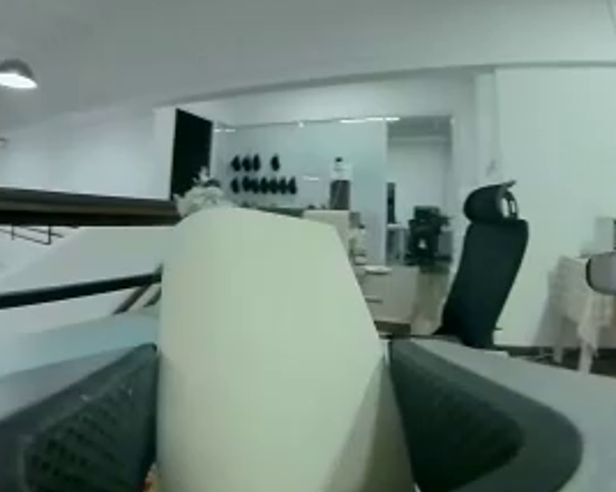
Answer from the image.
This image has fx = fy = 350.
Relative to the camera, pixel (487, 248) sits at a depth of 1.234 m.
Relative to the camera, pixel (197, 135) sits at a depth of 4.505 m.
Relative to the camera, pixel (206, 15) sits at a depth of 2.919 m.
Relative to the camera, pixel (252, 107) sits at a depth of 4.498 m.
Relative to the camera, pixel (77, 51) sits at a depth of 3.593 m.
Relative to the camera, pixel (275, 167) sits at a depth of 4.850 m.
